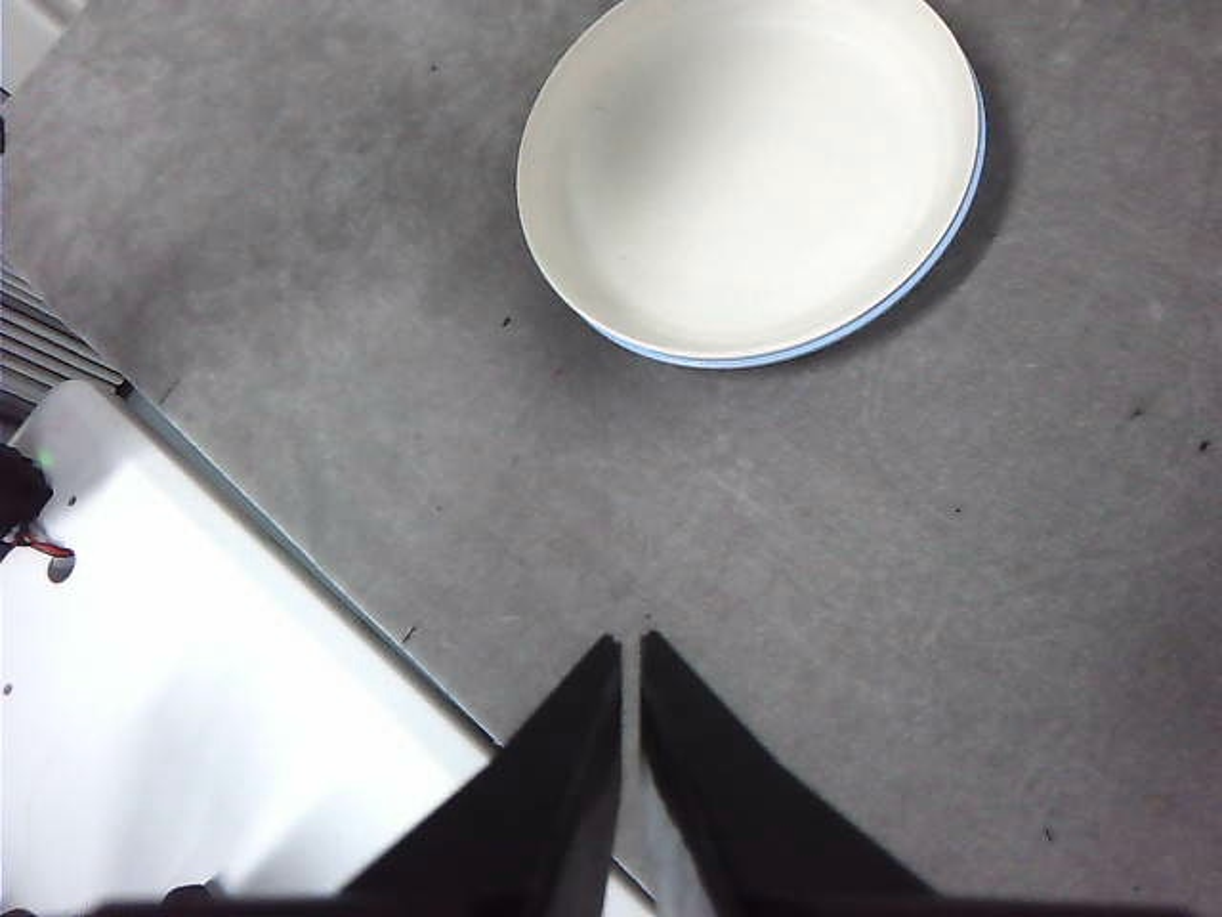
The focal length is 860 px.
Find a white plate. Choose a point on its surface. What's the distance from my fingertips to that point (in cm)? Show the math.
Where the fingertips would meet: at (633, 662), depth ≈ 12.3 cm
White plate: at (749, 172), depth ≈ 40.5 cm
Forward = object depth − fingertip depth = 40.5 − 12.3 = 28.2 cm
Right of the fingertips ≈ 5.7 cm
Down from the fingertips ≈ -16.3 cm
Straight-line distance = √(forward² + right² + down²) = √(28.2² + 5.7² + (-16.3)²) = 33.1 cm
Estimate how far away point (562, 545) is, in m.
0.382
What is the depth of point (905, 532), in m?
0.335
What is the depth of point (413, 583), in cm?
40.0
